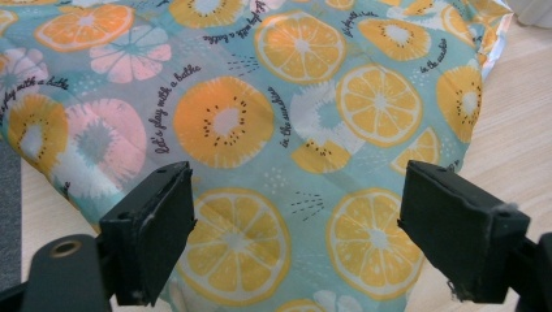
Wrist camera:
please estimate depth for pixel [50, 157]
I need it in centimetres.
16.4 cm
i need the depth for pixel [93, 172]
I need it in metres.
0.160 m
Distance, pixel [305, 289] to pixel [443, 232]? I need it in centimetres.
10.0 cm
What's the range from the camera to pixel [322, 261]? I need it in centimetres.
16.2 cm
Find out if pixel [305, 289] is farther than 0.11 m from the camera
Yes
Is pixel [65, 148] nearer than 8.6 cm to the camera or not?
No
